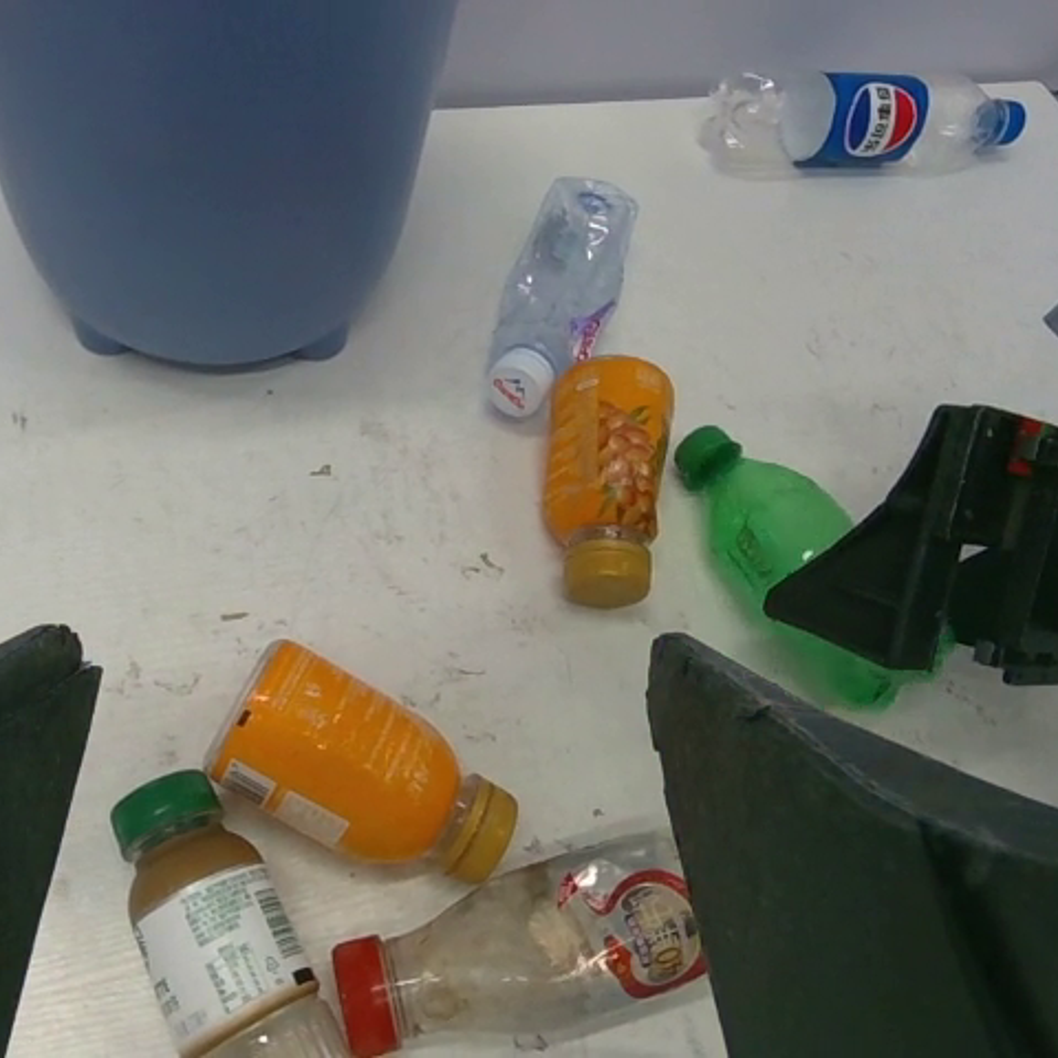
Query: To make the green bottle at <774, 516> bump the green cap at <170, 799> by a sideways shove, should the shove go rightward or leftward, as the camera sees it?
A: rightward
B: leftward
Result: B
Query: Sweeping your eyes right to left across the picture, which one do you see second, the blue-capped bottle at <898, 122> or the orange bottle at <327, 750>?
A: the orange bottle
B: the blue-capped bottle
Result: A
Query: From the camera's view, which of left or right makes the statement 'the green bottle at <774, 516> lies to the ___ of the orange bottle at <327, 750>' true?
A: left
B: right
Result: B
Query: If the orange bottle at <327, 750> is ranked as more distant from the camera than the blue-capped bottle at <898, 122>, is that ranking correct or wrong?
A: wrong
B: correct
Result: A
Query: Is there more horizontal room between the blue-capped bottle at <898, 122> and the right edge of the photo than between it and the left edge?
A: no
B: yes
Result: A
Query: If something struck the blue bin at <203, 126> on its left as seen in the photo, would the blue bin at <203, 126> move toward the middle or the edge of the frame?
A: the edge
B: the middle
Result: B
